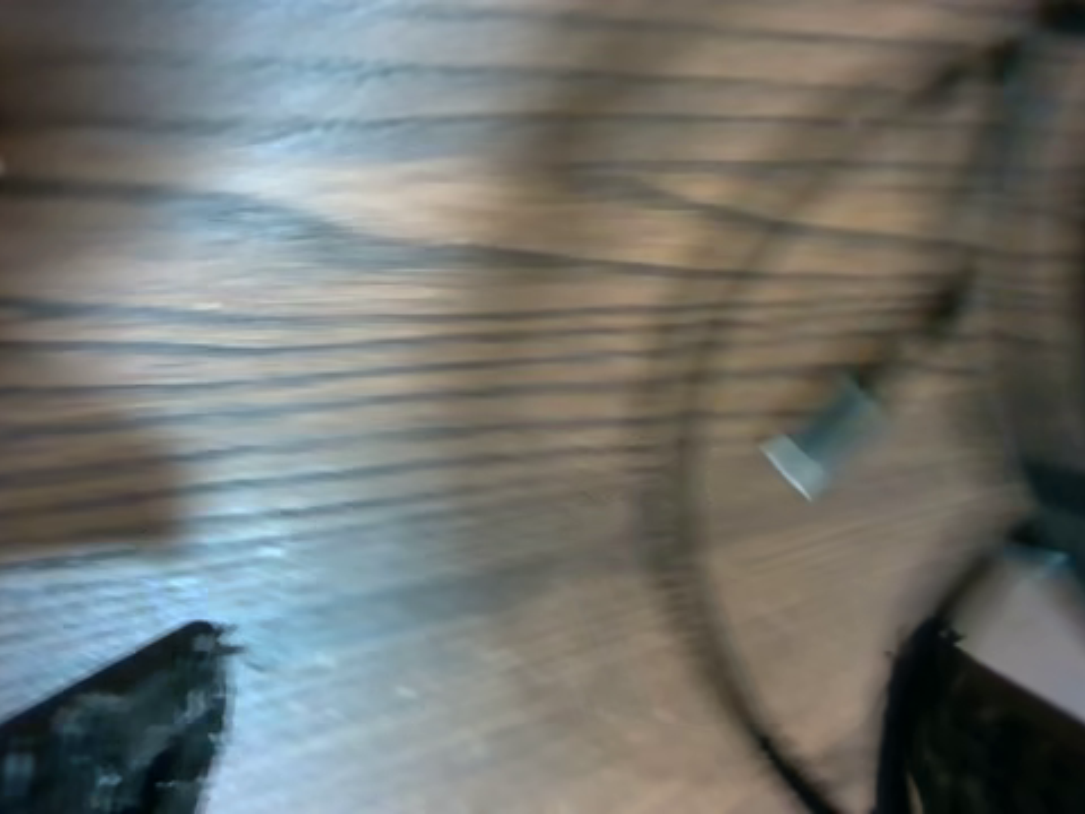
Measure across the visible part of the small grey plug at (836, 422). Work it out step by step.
Actual size ≈ 3.2 cm
Edge pixels: (782, 477), (870, 389)
Apparent size = √((870 - 782)² + (477 - 389)²) = 124 px
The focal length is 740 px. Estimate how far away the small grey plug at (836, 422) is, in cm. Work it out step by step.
Distance = focal length × actual size / apparent size = 740 × 3.2 / 124 = 19.1 cm
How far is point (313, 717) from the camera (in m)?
0.131
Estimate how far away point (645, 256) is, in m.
0.131
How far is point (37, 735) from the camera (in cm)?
6.6
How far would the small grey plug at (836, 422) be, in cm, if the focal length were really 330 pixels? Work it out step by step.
Distance = focal length × actual size / apparent size = 330 × 3.2 / 124 = 8.5 cm
